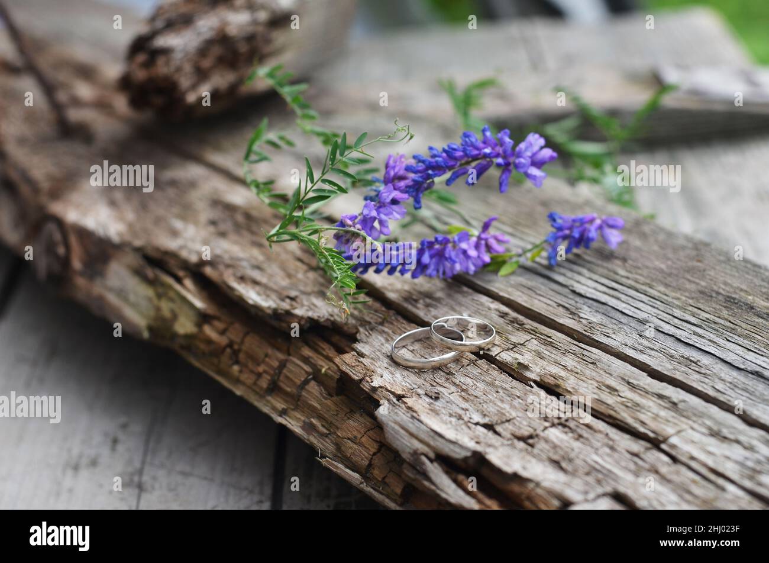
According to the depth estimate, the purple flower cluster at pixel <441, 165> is 29.7 cm from the camera.
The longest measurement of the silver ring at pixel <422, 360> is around 2.0 cm.
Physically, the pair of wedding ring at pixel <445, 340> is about 2.9 cm in length.
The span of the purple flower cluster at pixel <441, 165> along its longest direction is 6.2 cm.
